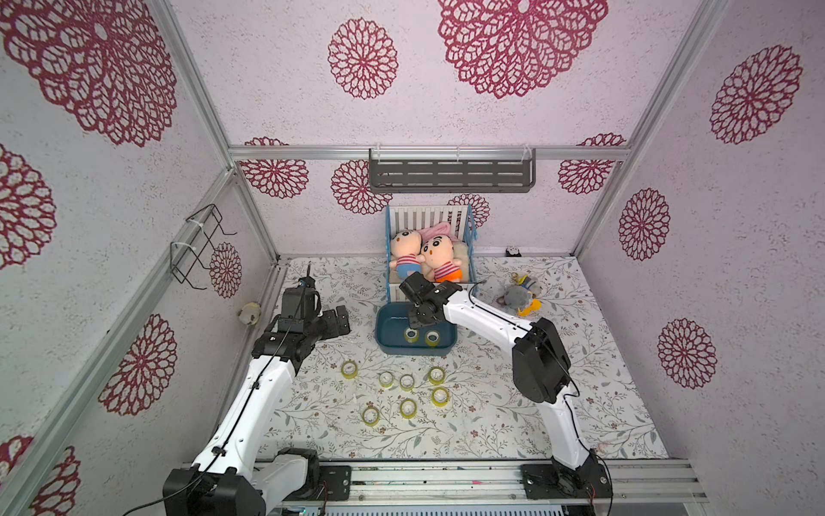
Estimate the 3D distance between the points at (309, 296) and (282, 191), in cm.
60.7
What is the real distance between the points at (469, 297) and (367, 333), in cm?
46.4
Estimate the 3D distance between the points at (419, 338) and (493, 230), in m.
0.522
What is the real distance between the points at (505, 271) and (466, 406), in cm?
54.1
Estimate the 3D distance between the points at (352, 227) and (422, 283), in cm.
53.0
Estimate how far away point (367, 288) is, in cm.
114.2
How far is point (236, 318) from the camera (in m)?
1.030
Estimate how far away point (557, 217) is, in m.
1.159
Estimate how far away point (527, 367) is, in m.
0.538
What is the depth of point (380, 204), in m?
1.118
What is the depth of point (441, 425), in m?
0.844
